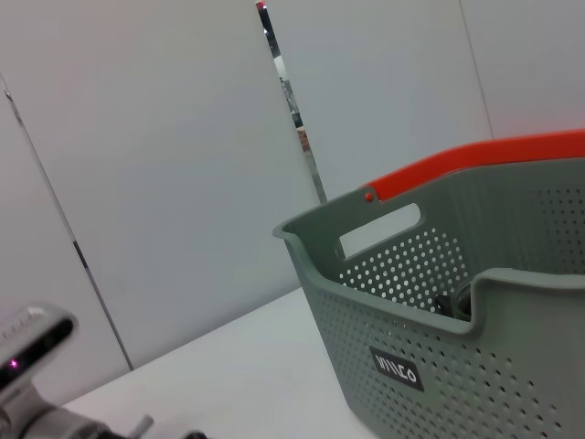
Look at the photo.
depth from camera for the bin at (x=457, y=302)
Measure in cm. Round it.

59

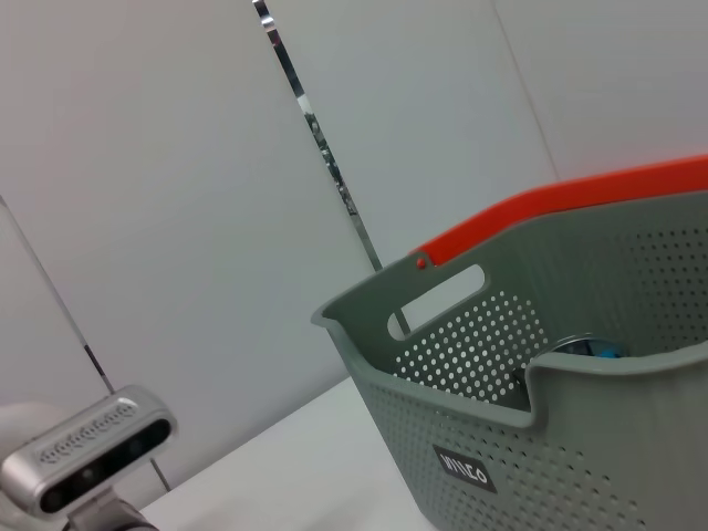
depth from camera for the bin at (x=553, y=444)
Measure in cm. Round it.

32

